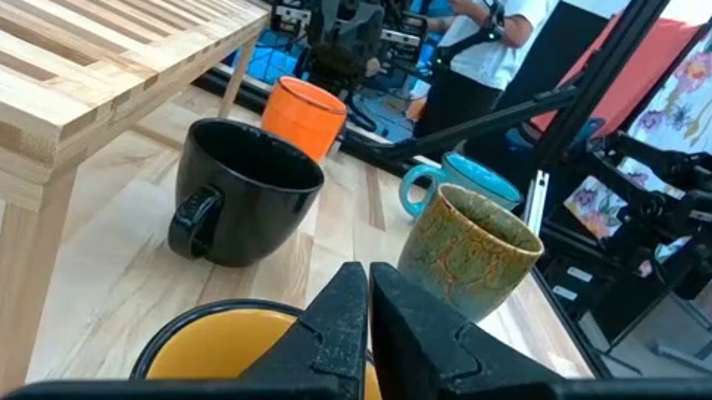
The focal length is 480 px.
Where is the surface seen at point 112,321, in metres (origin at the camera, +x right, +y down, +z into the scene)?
(-0.146, 0.073, 0.274)

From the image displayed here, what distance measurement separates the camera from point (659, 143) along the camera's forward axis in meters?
3.627

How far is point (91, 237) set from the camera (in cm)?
32.8

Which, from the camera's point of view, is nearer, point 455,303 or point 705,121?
point 455,303

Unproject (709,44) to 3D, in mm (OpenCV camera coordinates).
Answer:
(2584, -1138, 3646)

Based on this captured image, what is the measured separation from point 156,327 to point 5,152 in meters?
0.207

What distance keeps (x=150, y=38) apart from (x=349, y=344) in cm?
18.4

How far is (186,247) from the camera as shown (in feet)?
1.088

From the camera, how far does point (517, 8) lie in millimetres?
2084

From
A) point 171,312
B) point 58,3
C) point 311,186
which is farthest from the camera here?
point 311,186

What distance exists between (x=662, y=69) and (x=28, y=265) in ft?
15.097

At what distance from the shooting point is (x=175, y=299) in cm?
31.8

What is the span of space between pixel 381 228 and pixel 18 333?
0.485 meters

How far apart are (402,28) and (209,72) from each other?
0.370 m

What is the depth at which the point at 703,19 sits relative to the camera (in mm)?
4033

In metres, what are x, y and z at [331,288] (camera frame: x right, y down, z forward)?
(-0.005, 0.017, 0.089)

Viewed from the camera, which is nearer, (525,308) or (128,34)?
(128,34)

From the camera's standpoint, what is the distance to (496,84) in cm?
231.1

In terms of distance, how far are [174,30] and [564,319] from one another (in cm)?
58.5

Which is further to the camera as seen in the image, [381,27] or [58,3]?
[381,27]

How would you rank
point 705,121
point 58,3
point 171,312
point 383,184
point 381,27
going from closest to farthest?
point 58,3 → point 171,312 → point 381,27 → point 383,184 → point 705,121

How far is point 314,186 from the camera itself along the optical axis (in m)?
0.388

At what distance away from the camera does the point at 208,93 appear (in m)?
0.746
